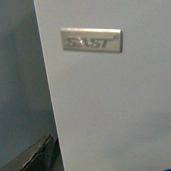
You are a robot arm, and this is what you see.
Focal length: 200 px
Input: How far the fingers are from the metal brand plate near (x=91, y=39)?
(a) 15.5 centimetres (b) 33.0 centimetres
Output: a
